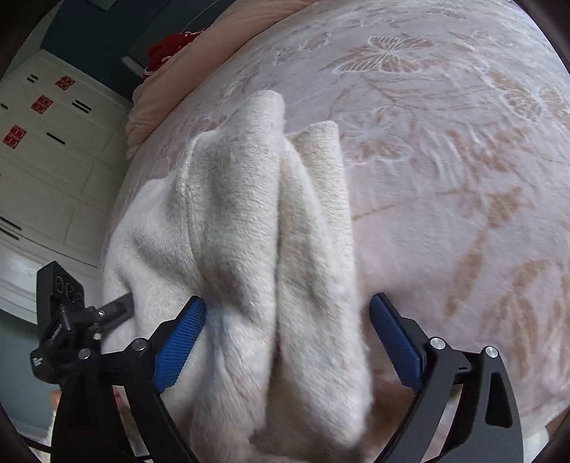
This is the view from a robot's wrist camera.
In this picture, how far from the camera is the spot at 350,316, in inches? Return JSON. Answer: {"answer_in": 3.3}
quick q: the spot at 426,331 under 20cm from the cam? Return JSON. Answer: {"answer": true}
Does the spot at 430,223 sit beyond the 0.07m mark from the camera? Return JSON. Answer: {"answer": true}
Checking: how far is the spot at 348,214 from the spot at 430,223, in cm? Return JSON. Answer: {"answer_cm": 4.6}
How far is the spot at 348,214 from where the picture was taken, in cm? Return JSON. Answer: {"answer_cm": 11.4}
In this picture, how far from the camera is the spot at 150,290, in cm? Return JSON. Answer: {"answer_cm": 12.7}
